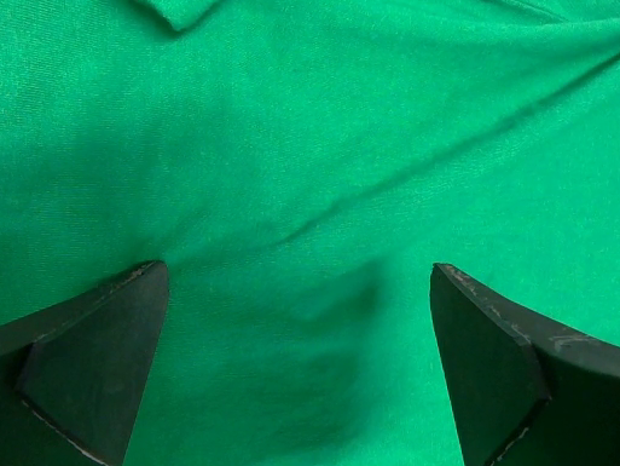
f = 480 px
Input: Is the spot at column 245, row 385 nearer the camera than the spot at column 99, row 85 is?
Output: no
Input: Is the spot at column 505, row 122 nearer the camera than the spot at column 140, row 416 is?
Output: no
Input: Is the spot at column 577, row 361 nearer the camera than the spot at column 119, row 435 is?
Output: yes
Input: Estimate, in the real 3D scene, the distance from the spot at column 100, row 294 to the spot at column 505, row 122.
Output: 6.3 inches
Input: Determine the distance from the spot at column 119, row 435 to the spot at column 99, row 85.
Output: 3.6 inches
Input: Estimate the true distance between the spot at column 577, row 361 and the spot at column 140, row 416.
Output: 5.1 inches
